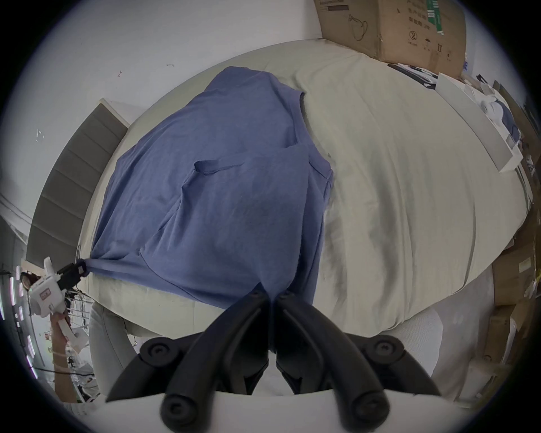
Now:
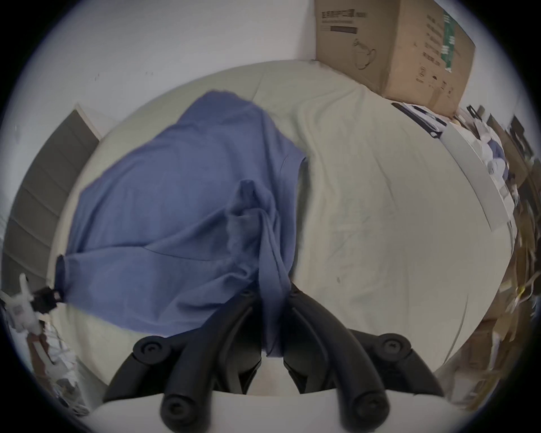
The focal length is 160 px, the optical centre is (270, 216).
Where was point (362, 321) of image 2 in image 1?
[350, 187]
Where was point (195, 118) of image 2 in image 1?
[219, 88]
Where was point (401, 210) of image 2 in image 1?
[380, 122]
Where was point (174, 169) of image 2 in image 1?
[205, 119]
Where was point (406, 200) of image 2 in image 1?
[386, 117]
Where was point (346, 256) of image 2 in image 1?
[330, 143]
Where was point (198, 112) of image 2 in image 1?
[221, 84]
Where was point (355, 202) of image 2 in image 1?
[337, 116]
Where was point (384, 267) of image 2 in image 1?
[365, 152]
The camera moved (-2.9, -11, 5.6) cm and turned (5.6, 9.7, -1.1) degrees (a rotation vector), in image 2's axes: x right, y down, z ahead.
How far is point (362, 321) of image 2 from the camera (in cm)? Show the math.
Same point in image 1: (350, 187)
Lens distortion: too large to triangulate
Estimated depth ≈ 11.2 cm
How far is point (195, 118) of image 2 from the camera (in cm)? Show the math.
Same point in image 1: (219, 88)
Lens distortion: too large to triangulate
Estimated depth ≈ 28.4 cm
